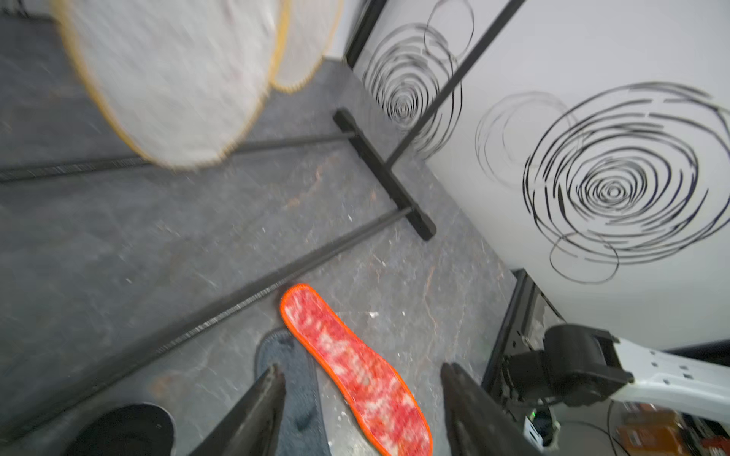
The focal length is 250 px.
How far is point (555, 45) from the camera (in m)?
0.493
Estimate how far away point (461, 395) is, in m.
0.077
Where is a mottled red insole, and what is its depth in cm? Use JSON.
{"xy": [373, 388], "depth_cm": 29.9}
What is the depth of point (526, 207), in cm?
61.2
